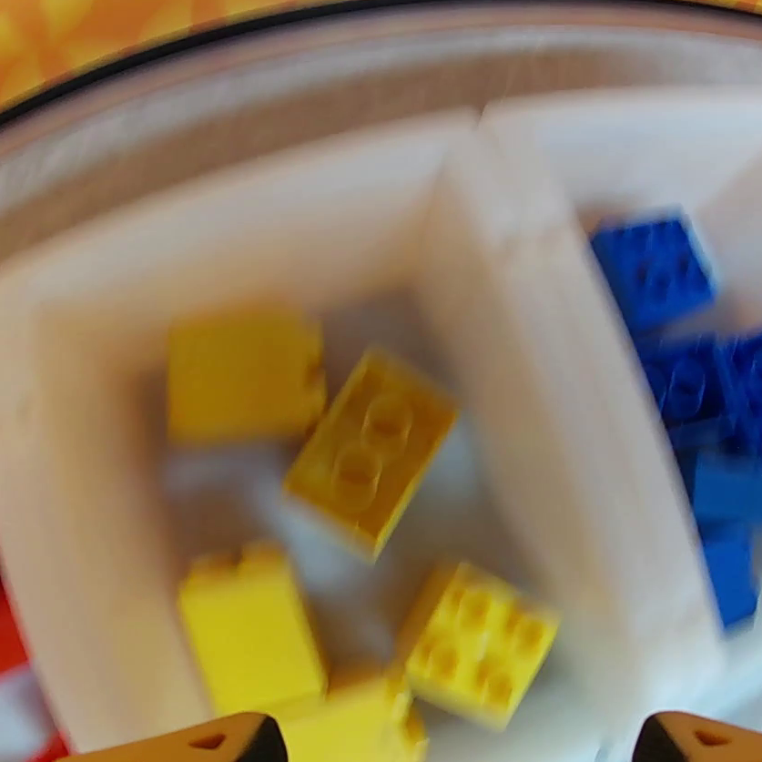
Which way, right or left in the camera's view, would the blue brick located at (652, 263) move if kicked on the side turned toward the yellow lego located at (369, 454)?
right
Which way would a fan aimed from the blue brick located at (652, 263) at the yellow square brick located at (243, 609) push the air, left or right as seen by the camera?
left
After a vertical flip of this frame, where would the yellow square brick located at (243, 609) appear: right or left?
left
Treating the image as a 2D array with row 0 at the bottom, is the yellow lego located at (369, 454) in a higher-numbered row than the blue brick located at (652, 263)?
no
